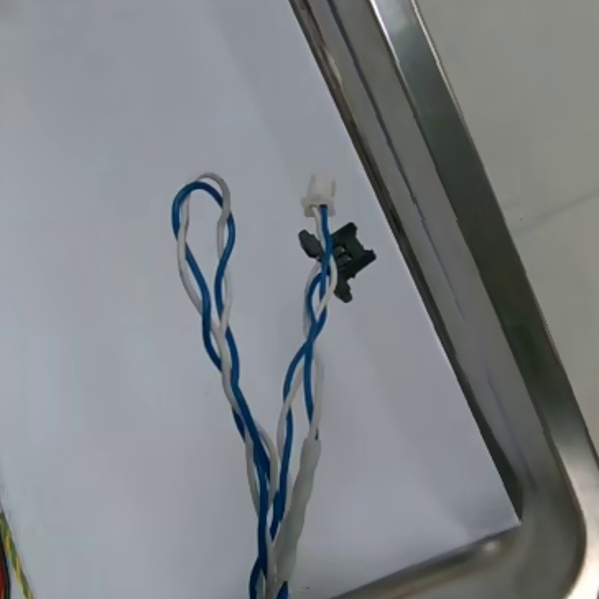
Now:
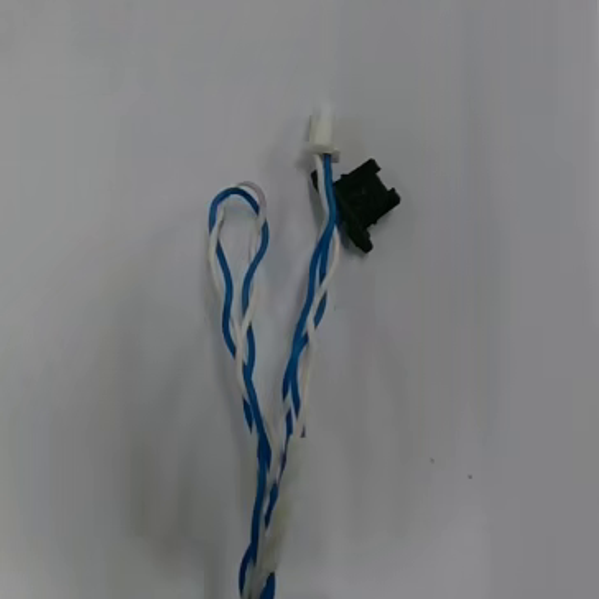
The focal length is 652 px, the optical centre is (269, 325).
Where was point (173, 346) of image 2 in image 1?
[125, 223]
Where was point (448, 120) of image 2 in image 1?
[223, 57]
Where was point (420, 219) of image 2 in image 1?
[228, 112]
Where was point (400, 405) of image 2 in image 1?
[254, 214]
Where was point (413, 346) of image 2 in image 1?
[249, 179]
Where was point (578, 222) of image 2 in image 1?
[310, 85]
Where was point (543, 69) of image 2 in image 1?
[262, 15]
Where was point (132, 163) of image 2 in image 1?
[73, 135]
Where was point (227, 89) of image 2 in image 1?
[108, 81]
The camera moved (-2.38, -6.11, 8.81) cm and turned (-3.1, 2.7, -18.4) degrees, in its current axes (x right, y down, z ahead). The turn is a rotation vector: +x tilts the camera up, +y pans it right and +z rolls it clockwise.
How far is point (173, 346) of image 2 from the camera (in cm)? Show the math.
Match in image 1: (125, 223)
Lens distortion: small
Without the rotation = (125, 223) rotated by (3.1, -2.7, 18.4) degrees = (137, 140)
Parallax in y = 140 - 346 = -206 px
Pixels from centre = 140 - 325 = -185 px
Depth = (focal length * move down - pixels from centre * move ahead) / parallax = (652 * (-6.11) - (-185) * 8.81) / (-206) = (-3983.72 - (-1629.85)) / (-206) = -2353.87 / (-206) = 11.4 cm
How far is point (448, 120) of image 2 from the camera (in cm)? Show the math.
Match in image 1: (223, 57)
Lens distortion: small
Without the rotation = (223, 57) rotated by (3.1, -2.7, 18.4) degrees = (286, 9)
Parallax in x = 286 - 448 = -162 px
Pixels from centre = 286 - 269 = 17 px
Depth = (focal length * move right - pixels from centre * move ahead) / parallax = (652 * (-2.38) - 17 * 8.81) / (-162) = (-1551.76 - 149.77) / (-162) = -1701.53 / (-162) = 10.5 cm
